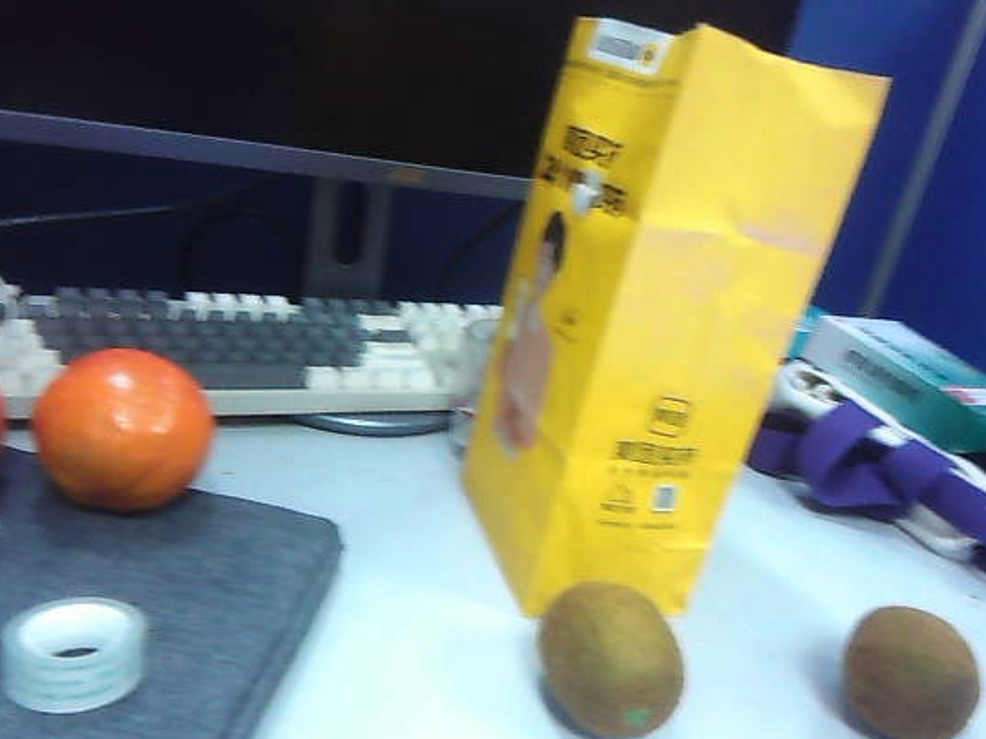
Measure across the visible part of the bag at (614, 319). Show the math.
Real size ≈ 15.4 cm
Endpoints: (507, 287), (776, 368)
Size in pixels = √((776 − 507)² + (368 − 287)²) = 281 px
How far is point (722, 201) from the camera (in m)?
0.350
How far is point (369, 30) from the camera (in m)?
0.513
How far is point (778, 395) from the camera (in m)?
0.662
